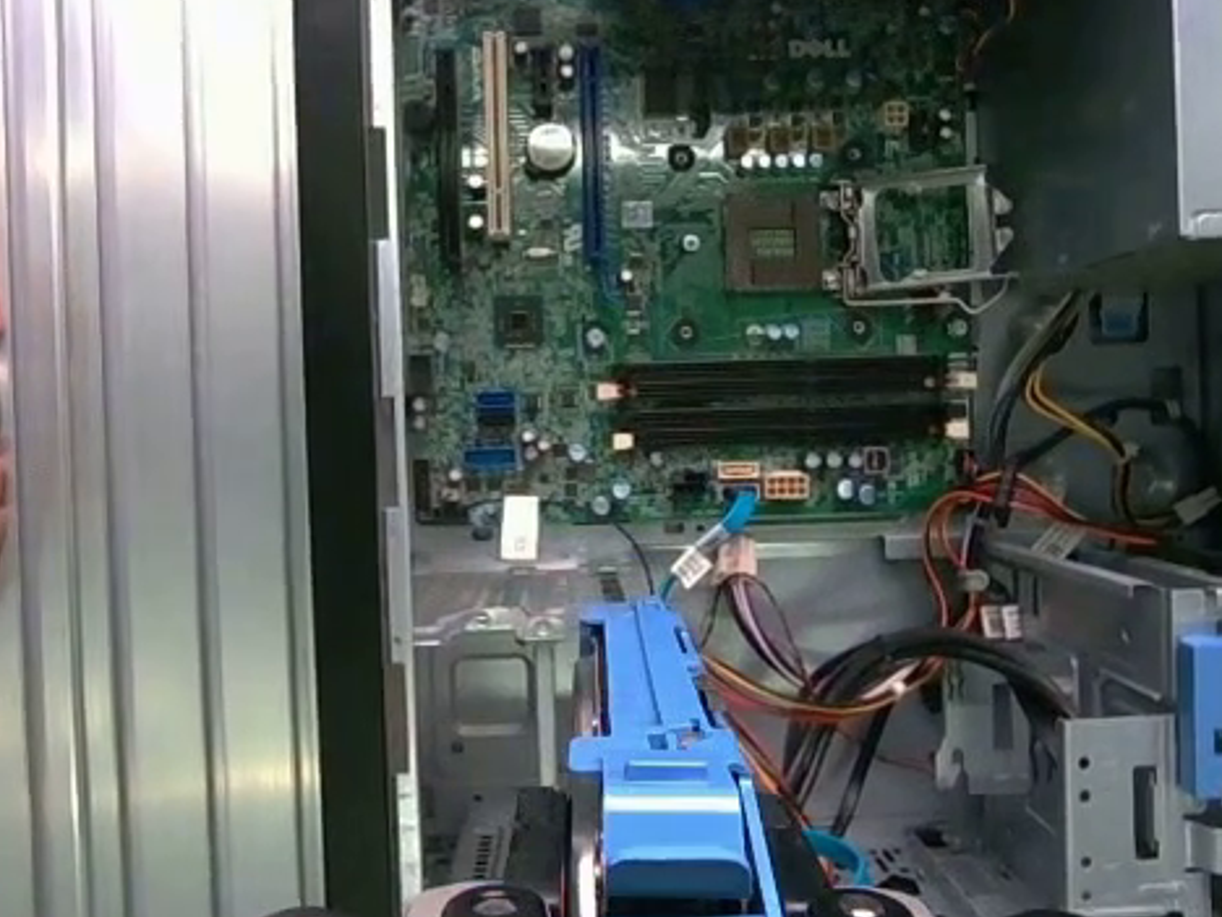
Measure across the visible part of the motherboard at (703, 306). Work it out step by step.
Real span ≈ 22.1 cm
Edges: (698, 3), (708, 514)
Span in pixels = √((708 − 698)² + (514 − 3)²) = 511 px
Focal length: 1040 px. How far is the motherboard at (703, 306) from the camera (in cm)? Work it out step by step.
Distance from the camera = focal length × real span / span in pixels = 1040 × 22.1 / 511 = 45.0 cm
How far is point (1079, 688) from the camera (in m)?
0.36
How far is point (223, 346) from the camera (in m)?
0.46
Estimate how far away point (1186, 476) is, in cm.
45.4
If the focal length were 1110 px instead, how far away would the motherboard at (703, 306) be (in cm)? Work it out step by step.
Distance from the camera = focal length × real span / span in pixels = 1110 × 22.1 / 511 = 48.0 cm
